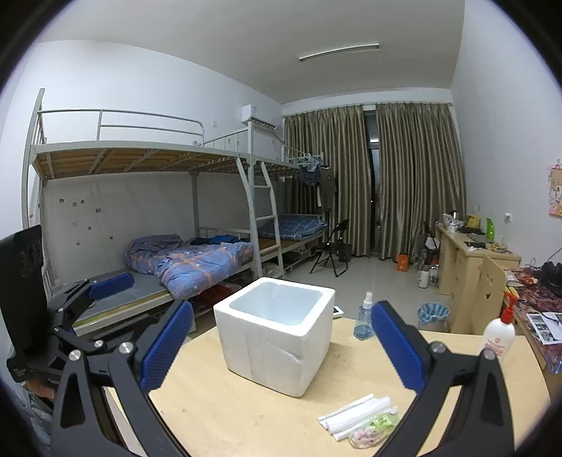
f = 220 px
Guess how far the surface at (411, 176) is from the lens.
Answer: approximately 288.4 cm
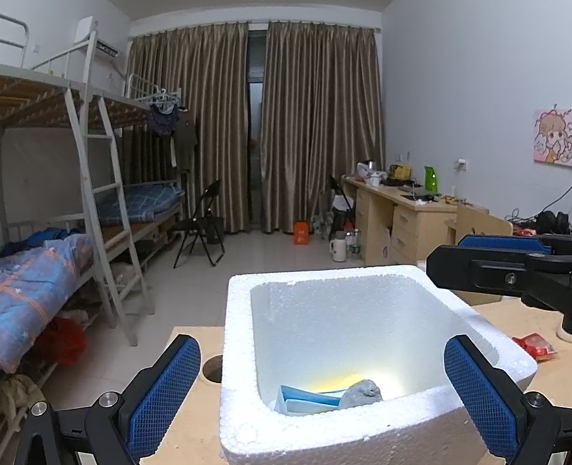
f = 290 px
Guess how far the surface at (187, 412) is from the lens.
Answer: approximately 27.2 cm
